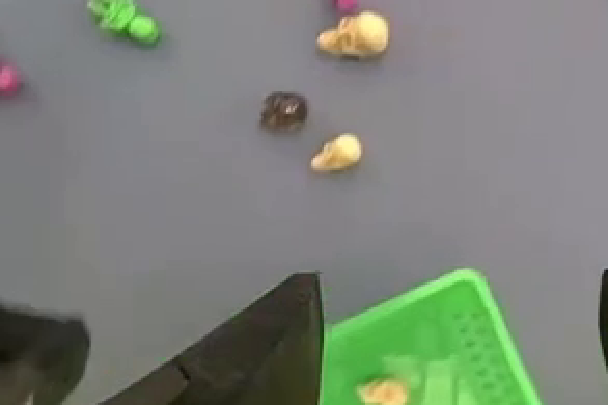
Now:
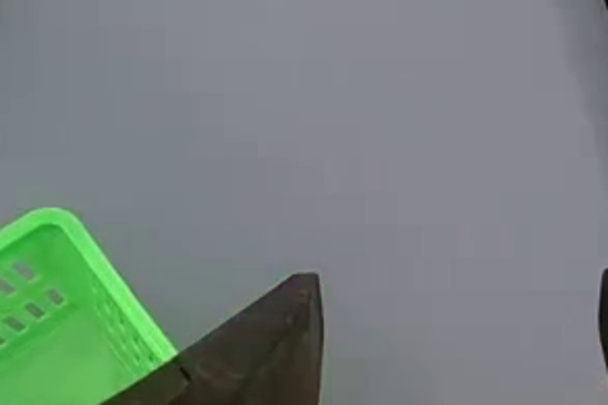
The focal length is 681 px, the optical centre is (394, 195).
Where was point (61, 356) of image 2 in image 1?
[418, 339]
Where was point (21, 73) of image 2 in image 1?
[417, 121]
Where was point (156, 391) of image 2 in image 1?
on the gripper
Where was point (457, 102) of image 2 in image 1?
out of view
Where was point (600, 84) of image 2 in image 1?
out of view
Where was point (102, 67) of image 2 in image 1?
[473, 127]
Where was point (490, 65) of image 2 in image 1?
out of view
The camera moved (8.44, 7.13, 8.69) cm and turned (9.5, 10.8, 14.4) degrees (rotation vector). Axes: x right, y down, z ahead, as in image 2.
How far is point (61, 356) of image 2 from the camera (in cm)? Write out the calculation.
In image 1: (418, 339)
Lens distortion: small
With the camera's turn undone = (418, 339) rotated by (-9.5, -10.8, -14.4) degrees = (340, 468)
Parallax in x = 340 − 61 = 279 px
Pixels from centre = 340 − 394 = -54 px
Depth = (focal length × move right − pixels from centre × move ahead) / parallax = (681 × 8.44 − (-54) × 8.69) / 279 = (5747.64 − (-469.26)) / 279 = 6216.9 / 279 = 22.3 cm
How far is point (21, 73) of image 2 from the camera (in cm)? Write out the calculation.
In image 1: (417, 121)
Lens distortion: small
With the camera's turn undone = (417, 121) rotated by (-9.5, -10.8, -14.4) degrees = (284, 246)
Parallax in x = 284 − 21 = 263 px
Pixels from centre = 284 − 394 = -110 px
Depth = (focal length × move right − pixels from centre × move ahead) / parallax = (681 × 8.44 − (-110) × 8.69) / 263 = (5747.64 − (-955.9)) / 263 = 6703.54 / 263 = 25.5 cm
